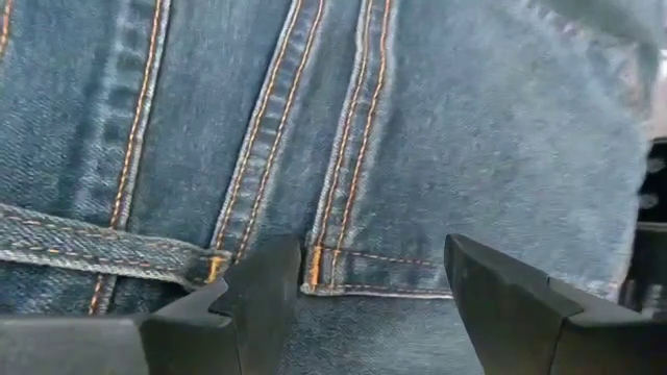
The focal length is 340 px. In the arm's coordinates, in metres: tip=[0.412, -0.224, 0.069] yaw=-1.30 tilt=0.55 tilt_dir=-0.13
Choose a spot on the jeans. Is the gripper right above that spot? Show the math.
Jeans: at (371, 125)
Spot straight below the gripper: (350, 248)
Offset right in the picture ≈ 0.008 m
Offset up in the picture ≈ 0.049 m
Picture right, in the arm's axes = (cos(yaw), sin(yaw)) = (cos(-1.30), sin(-1.30)) = (0.267, -0.964)
Picture up, in the arm's axes = (-sin(yaw), cos(yaw)) = (0.964, 0.267)
Move = offset right * picture right + offset up * picture up = 0.008 * (0.267, -0.964) + 0.049 * (0.964, 0.267) = (0.049, 0.005) m
Goal = tip + move = (0.412, -0.224) + (0.049, 0.005) = (0.461, -0.219) m
Length of the move = sqrt(0.049^2 + 0.005^2) = 0.049 m
Lined up (within 0.02 m)? 0.049 >= 0.02, so no
